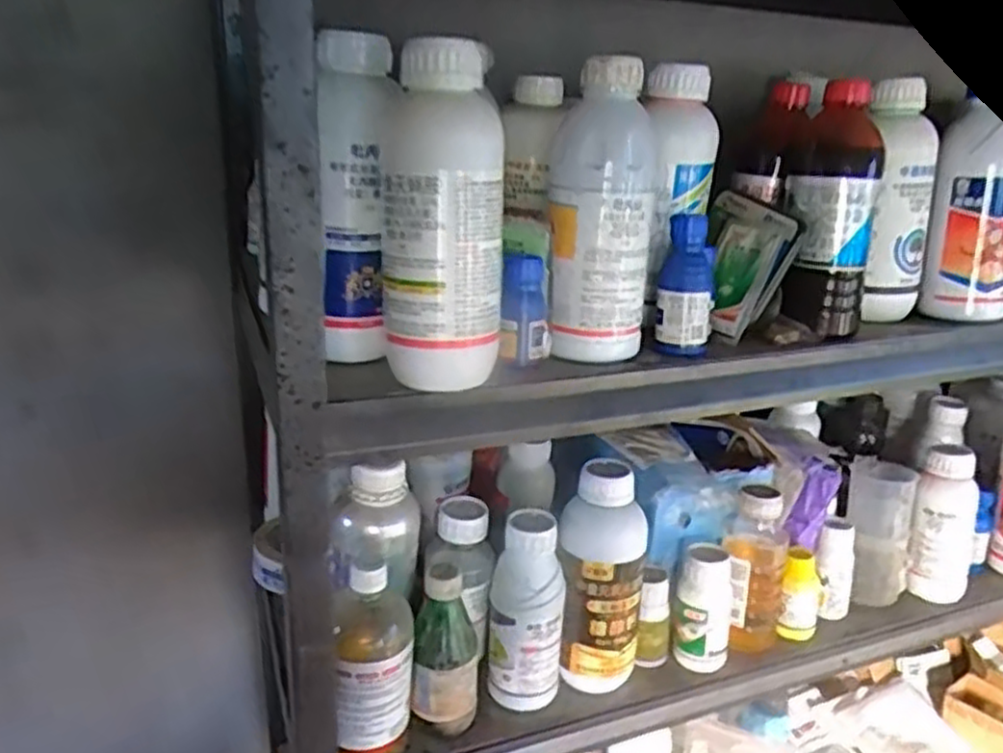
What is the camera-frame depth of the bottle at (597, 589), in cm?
75.9
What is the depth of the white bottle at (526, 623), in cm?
74.5
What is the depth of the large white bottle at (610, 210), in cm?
62.1
